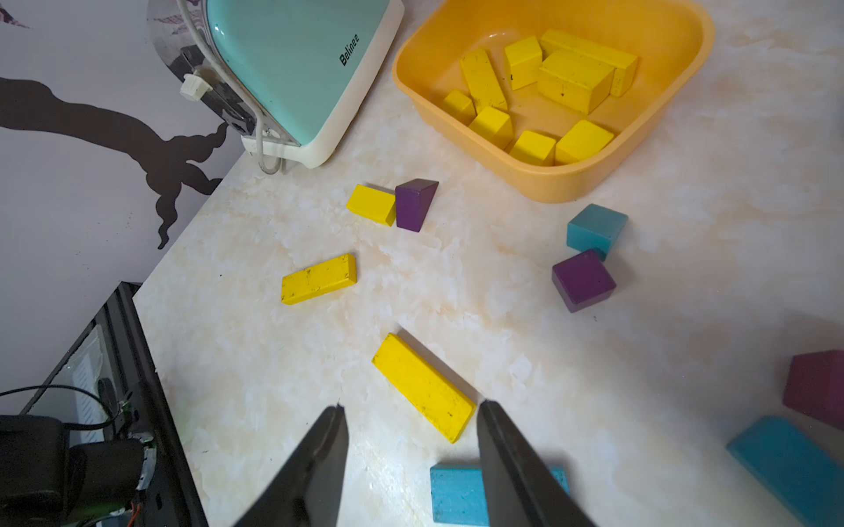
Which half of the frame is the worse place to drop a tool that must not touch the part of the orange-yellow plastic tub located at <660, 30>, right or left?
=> Right.
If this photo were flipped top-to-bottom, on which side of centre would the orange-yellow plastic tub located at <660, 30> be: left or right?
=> Right.
